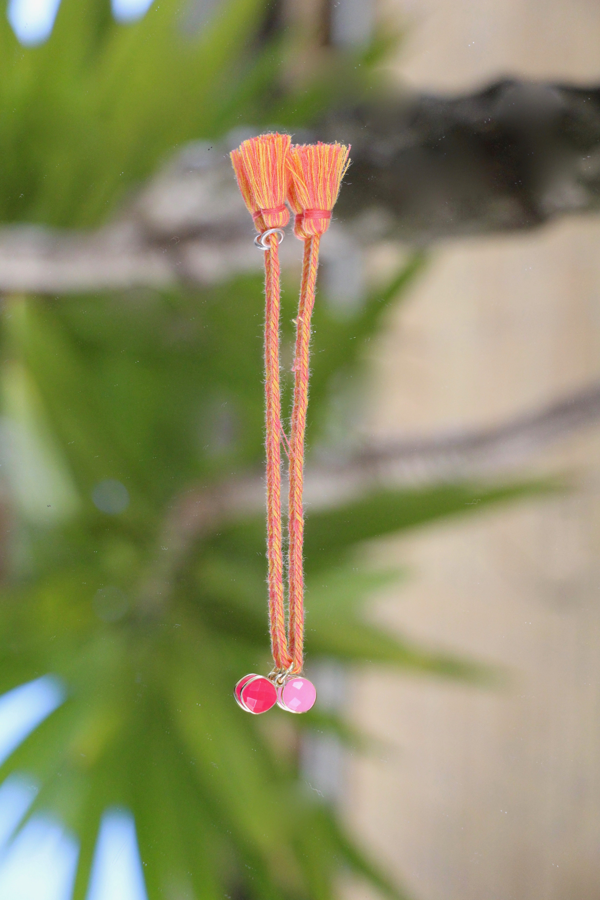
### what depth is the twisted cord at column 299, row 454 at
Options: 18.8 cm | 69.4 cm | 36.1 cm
18.8 cm

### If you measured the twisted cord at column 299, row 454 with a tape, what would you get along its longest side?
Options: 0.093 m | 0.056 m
0.093 m

